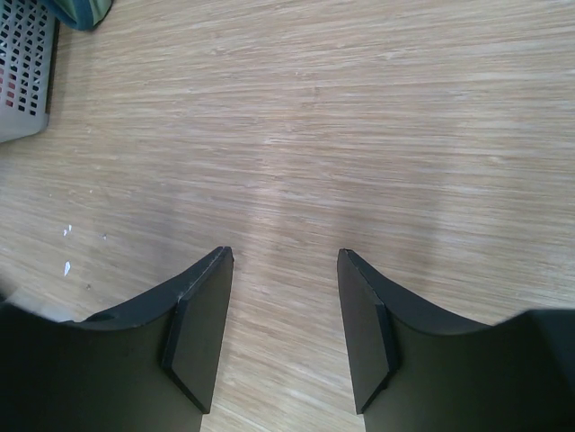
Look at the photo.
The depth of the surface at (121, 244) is 34.3 centimeters.
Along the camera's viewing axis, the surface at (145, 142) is 34.4 centimeters out.
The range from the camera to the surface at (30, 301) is 41.0 centimeters.
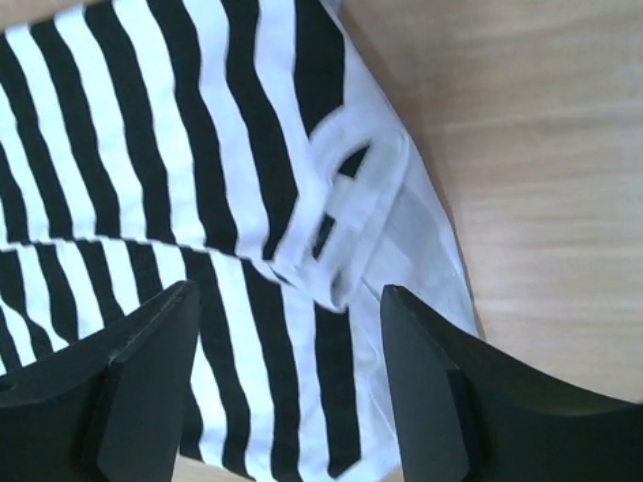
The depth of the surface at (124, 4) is 24.5 centimeters.
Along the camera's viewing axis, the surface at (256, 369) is 29.0 centimeters out.
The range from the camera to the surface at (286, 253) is 23.2 centimeters.
